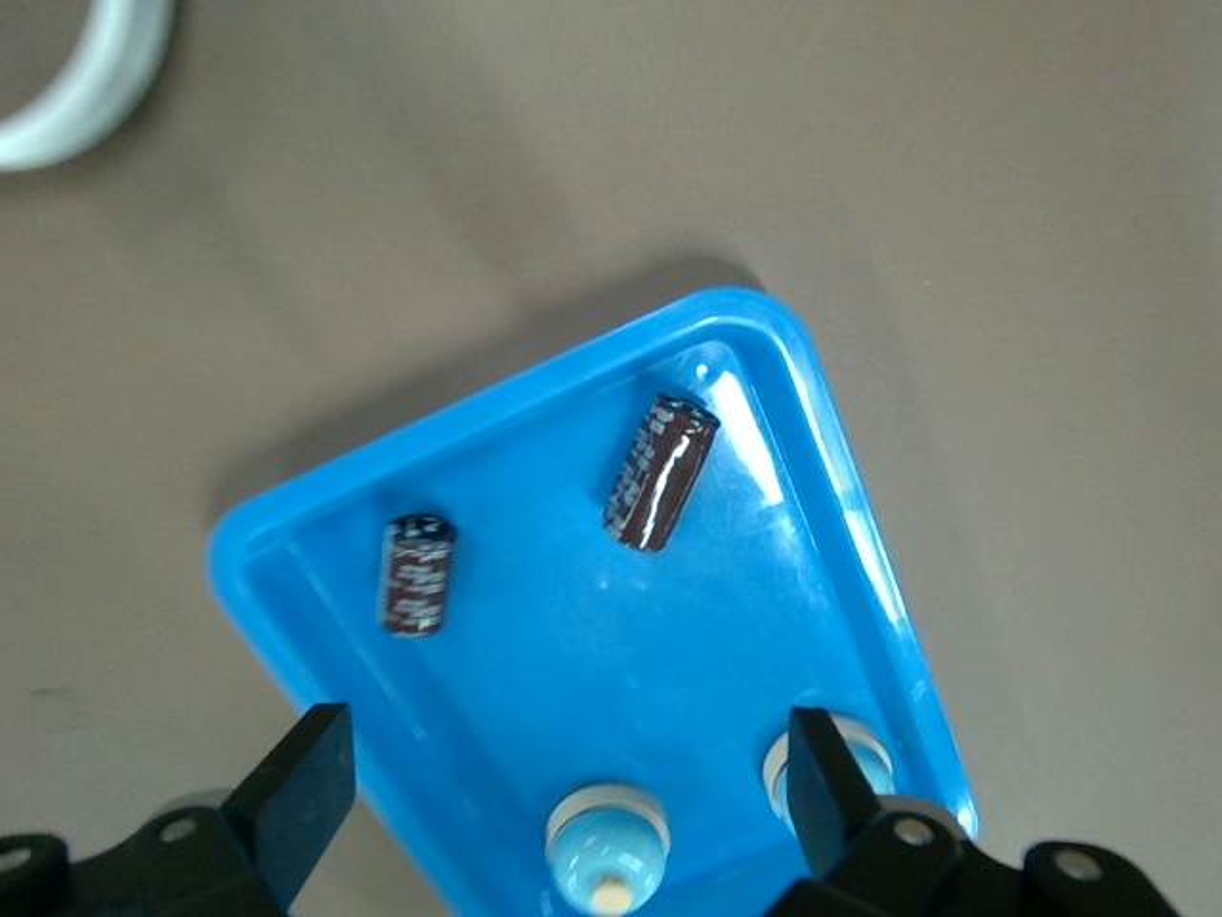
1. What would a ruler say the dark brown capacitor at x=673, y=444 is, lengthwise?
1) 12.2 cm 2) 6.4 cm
2
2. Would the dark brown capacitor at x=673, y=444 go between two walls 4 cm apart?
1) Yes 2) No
1
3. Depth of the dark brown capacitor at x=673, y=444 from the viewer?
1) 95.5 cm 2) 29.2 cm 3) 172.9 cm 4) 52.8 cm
2
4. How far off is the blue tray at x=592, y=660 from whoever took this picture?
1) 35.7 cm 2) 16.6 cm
1
